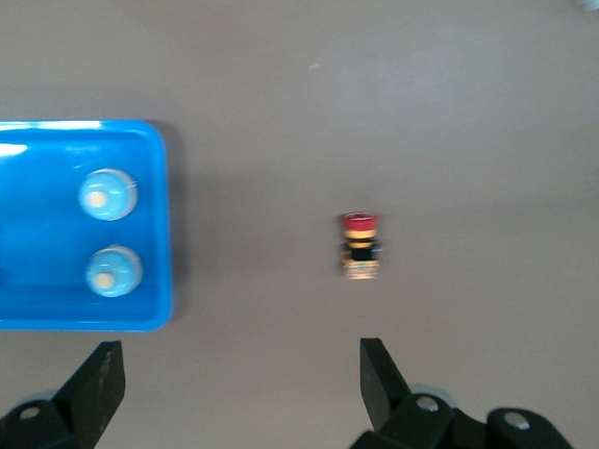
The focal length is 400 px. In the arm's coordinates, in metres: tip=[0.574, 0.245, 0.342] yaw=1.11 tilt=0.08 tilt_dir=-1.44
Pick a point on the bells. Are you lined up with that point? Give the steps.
Bells: at (108, 195)
Spot straight below the gripper: (274, 204)
Error right in the picture: about -0.192 m
Error up in the picture: about 0.018 m
Picture right, in the arm's axes = (cos(yaw), sin(yaw)) = (cos(1.11), sin(1.11)) = (0.445, 0.896)
Picture up, in the arm's axes = (-sin(yaw), cos(yaw)) = (-0.896, 0.445)
Move = error right * picture right + error up * picture up = -0.192 * (0.445, 0.896) + 0.018 * (-0.896, 0.445) = (-0.102, -0.164) m
New position = tip + move = (0.574, 0.245) + (-0.102, -0.164) = (0.472, 0.081) m
Distance to move = sqrt((-0.102)^2 + (-0.164)^2) = 0.193 m
Lined up (within 0.02 m)? 0.193 >= 0.02, so no
